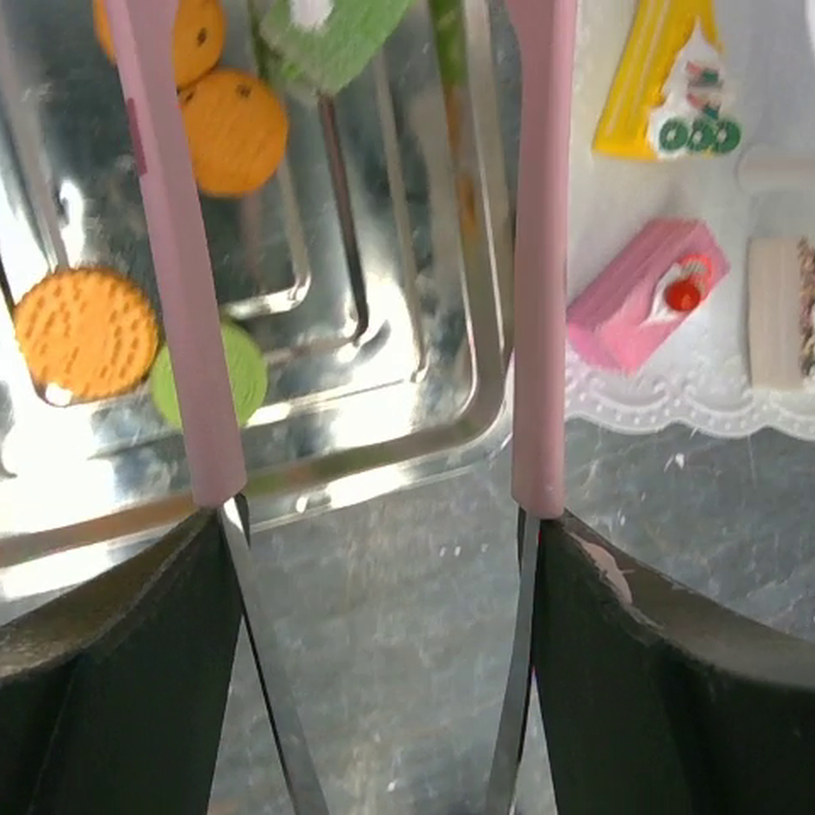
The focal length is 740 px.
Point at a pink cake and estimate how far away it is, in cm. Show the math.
Pixel: (635, 304)
Edges: (584, 358), (707, 229)
Size in pixels = sqrt((707 - 584)^2 + (358 - 229)^2) = 178 px
Real size ≈ 7.1 cm
Depth = focal length * real size / size in pixels = 740 * 7.1 / 178 = 29.5 cm
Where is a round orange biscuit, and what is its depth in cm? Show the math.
Pixel: (85, 326)
Edges: (67, 270), (109, 396)
Size in pixels = sqrt((109 - 67)^2 + (396 - 270)^2) = 133 px
Real size ≈ 4.7 cm
Depth = focal length * real size / size in pixels = 740 * 4.7 / 133 = 26.2 cm
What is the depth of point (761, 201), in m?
0.341
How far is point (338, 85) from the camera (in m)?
0.275
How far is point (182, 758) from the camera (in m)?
0.100
